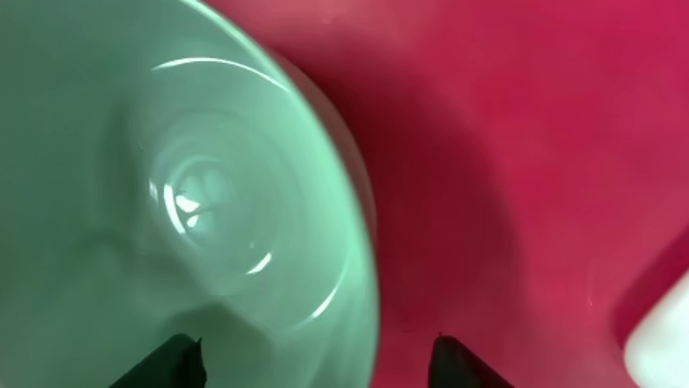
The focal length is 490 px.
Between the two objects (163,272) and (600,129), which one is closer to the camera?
(600,129)

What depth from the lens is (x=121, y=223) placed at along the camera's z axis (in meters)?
0.13

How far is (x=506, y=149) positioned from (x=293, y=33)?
0.06m

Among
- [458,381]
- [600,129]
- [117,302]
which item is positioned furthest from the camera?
[117,302]

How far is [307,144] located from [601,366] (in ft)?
0.29

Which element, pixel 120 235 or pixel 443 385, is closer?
pixel 443 385

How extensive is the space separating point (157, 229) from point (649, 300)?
0.12 metres

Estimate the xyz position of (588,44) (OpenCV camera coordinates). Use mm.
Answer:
(52, -32, 105)

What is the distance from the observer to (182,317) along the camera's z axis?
0.441 ft

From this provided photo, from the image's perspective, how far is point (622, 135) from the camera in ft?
0.35

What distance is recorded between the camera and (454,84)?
4.54 inches

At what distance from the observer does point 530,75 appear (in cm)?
11.0

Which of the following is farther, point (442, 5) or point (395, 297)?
point (395, 297)

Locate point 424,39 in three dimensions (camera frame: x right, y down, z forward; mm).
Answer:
(19, -36, 115)

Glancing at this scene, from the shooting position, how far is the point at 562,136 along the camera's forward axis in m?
0.11

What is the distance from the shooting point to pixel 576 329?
0.400ft

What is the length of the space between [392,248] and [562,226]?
4.1cm

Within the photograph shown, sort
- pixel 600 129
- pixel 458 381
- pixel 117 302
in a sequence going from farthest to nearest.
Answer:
pixel 117 302
pixel 600 129
pixel 458 381

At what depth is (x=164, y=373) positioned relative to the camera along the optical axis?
0.243ft

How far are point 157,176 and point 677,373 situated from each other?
0.13 m

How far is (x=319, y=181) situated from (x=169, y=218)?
0.05 m

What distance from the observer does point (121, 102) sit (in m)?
0.12

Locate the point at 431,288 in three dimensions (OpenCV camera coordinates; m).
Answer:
(0.023, 0.025, 0.131)
